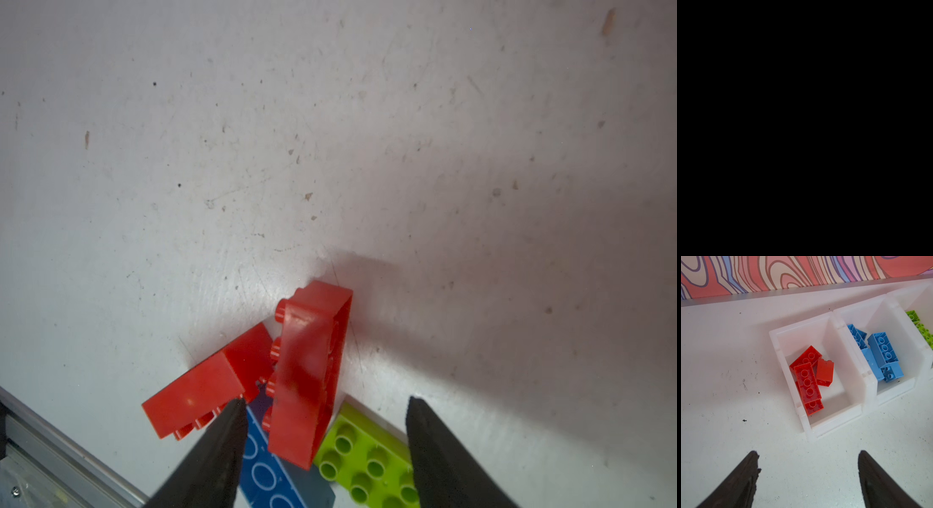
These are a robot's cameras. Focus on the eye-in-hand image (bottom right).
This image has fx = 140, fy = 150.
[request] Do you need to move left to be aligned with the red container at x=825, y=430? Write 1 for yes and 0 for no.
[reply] 0
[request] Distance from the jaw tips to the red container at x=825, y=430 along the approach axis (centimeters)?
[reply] About 11.3 cm
